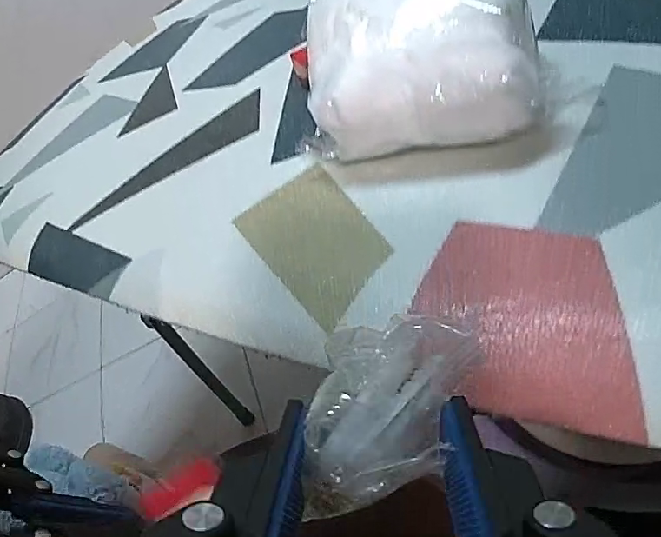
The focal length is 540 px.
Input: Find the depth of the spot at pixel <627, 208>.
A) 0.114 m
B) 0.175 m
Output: B
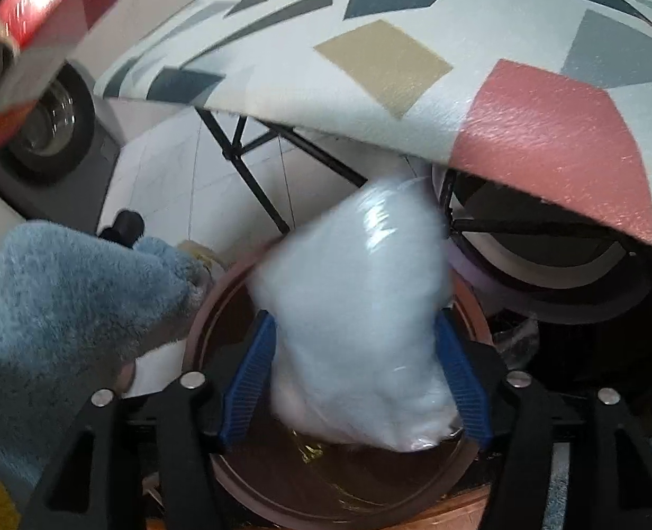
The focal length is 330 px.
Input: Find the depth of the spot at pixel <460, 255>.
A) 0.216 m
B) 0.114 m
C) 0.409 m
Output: C
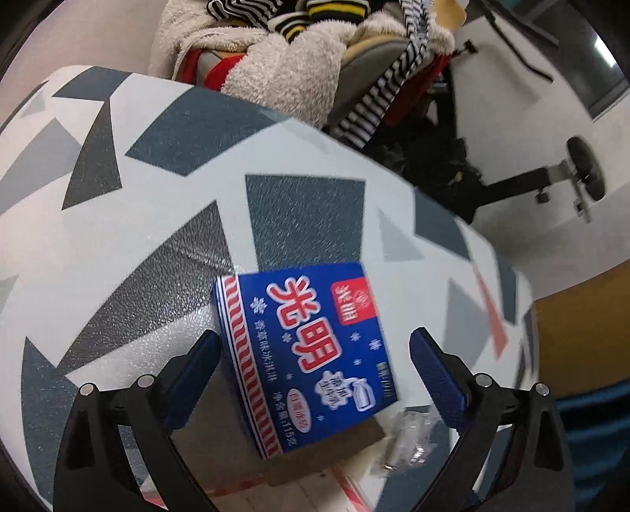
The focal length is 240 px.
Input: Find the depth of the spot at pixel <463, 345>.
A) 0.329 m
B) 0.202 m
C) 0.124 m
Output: B
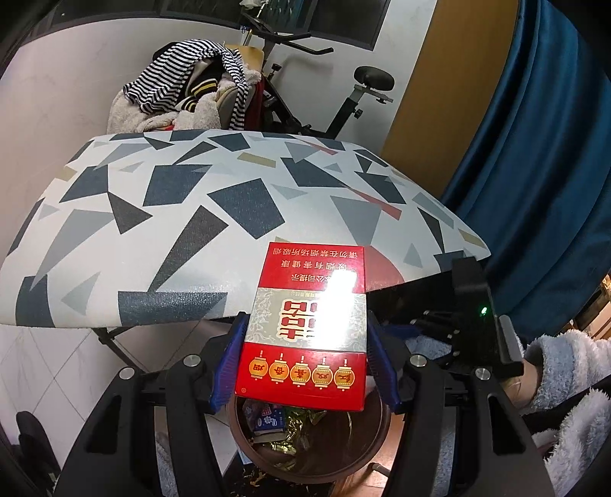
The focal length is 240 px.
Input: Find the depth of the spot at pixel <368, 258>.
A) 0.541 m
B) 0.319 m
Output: B
